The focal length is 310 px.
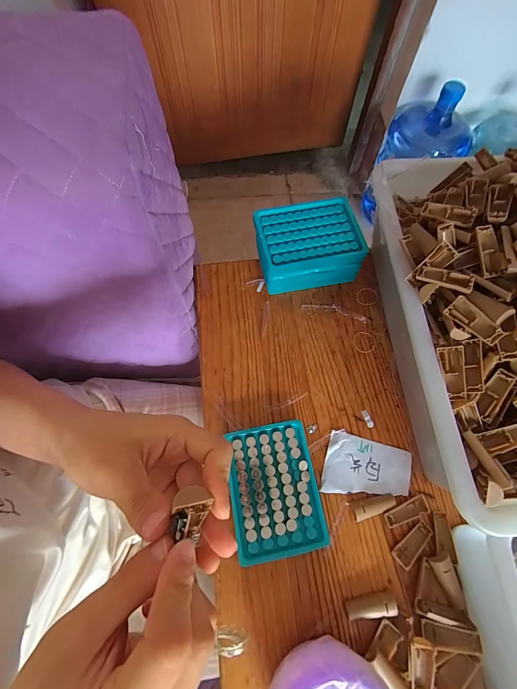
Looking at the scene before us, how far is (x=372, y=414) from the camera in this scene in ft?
1.269

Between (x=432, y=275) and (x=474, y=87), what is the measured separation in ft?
3.049

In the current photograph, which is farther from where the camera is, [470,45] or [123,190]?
[470,45]

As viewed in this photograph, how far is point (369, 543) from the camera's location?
1.100 ft

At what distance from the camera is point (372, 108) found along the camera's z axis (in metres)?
0.946

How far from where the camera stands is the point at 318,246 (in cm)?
39.4

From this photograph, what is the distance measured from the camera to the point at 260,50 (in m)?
0.896

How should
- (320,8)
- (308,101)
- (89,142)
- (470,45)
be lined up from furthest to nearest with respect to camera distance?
(308,101)
(320,8)
(470,45)
(89,142)

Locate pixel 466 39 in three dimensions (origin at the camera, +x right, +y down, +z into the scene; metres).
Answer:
(0.498, -0.727, 0.725)

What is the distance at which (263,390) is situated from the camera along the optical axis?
1.318ft

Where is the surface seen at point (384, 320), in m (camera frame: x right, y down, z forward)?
(0.180, -0.034, 0.435)

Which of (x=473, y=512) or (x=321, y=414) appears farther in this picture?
(x=321, y=414)

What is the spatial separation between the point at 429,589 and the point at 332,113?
1.376m

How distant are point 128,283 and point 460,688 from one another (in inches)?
19.28

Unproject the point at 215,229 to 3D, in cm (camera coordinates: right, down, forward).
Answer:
(-15.3, -41.8, 112.8)

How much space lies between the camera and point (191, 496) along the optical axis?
0.523 feet

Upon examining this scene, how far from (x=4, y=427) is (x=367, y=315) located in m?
0.412

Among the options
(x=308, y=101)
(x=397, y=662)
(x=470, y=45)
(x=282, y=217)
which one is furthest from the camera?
(x=308, y=101)

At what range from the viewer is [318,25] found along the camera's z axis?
0.849 meters

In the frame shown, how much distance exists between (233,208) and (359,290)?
2.787 feet

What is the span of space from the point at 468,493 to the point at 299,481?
16.1cm

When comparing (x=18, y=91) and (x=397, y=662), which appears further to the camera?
(x=397, y=662)

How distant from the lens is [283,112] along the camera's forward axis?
3.598 feet
